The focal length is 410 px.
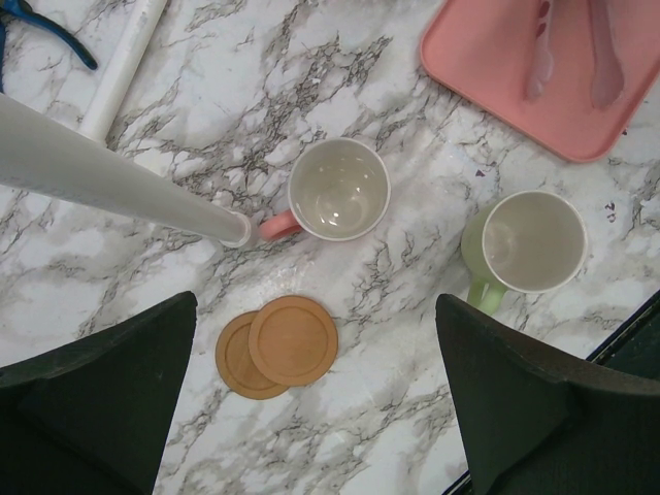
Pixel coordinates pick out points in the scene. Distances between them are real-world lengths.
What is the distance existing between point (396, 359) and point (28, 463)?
371 millimetres

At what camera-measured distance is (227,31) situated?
0.431 m

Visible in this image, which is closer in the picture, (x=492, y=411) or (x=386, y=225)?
(x=492, y=411)

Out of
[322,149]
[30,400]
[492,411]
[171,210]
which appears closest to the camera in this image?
[30,400]

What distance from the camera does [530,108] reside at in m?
0.413

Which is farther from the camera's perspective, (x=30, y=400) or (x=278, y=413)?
(x=278, y=413)

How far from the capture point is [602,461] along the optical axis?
0.200 feet

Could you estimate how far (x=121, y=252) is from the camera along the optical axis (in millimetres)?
428

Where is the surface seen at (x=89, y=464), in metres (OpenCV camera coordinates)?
(-0.052, 0.045, 0.085)

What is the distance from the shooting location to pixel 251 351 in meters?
0.403

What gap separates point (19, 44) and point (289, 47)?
0.298 meters

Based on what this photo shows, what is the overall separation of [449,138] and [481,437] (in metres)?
0.362

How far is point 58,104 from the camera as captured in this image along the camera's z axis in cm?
43.6

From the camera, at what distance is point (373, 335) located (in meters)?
0.415

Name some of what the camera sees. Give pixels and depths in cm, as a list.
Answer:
- green mug (534,242): 37.1 cm
- table (413,340): 41.3 cm
- pink mug (338,190): 41.0 cm

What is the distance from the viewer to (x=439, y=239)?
41.5 cm

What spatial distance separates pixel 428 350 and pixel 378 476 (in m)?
0.139

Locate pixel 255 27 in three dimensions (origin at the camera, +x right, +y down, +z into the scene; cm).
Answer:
(-8.4, -24.1, 43.0)
